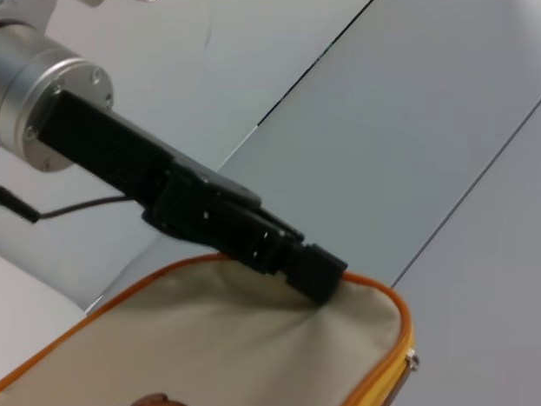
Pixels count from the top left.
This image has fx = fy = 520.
(1) how far away is the spot at pixel [475, 274] from the camera in this shot
Answer in cm. Number only.
Solution: 54.4
(2) Who's farther from the camera here, the spot at pixel [165, 40] or the spot at pixel [62, 136]?
Solution: spot at pixel [165, 40]
(3) How far is the spot at pixel [429, 361] from the spot at pixel [475, 274] in cm? Number only.
Solution: 10.3
(4) If you measured straight from the spot at pixel [46, 293] to the spot at pixel [165, 40] with a ruler, what would you get in cm? Number only.
Solution: 39.2
(5) Range to the spot at pixel [181, 244] in cm? Number only.
Solution: 82.7
(6) Checking: how far is the spot at pixel [429, 361] from my camera right now in cm? Number only.
Solution: 51.5
